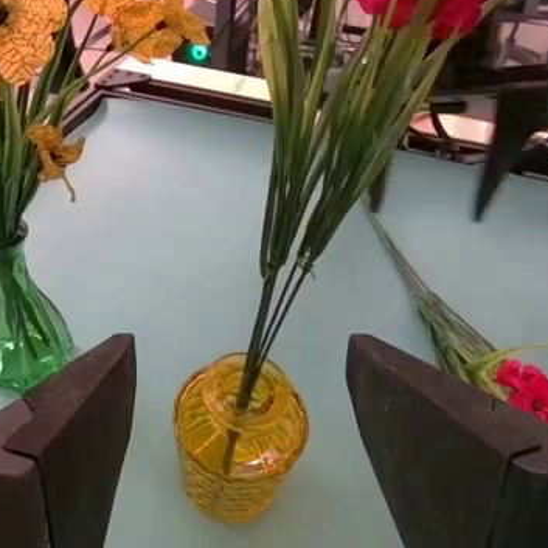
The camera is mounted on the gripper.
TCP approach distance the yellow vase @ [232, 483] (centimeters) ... 10
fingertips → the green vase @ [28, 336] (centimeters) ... 26
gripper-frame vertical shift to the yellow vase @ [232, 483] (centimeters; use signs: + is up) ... -13
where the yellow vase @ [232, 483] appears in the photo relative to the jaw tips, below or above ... below
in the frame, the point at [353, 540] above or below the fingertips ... below
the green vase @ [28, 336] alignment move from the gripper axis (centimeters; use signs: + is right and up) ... (-13, -10)
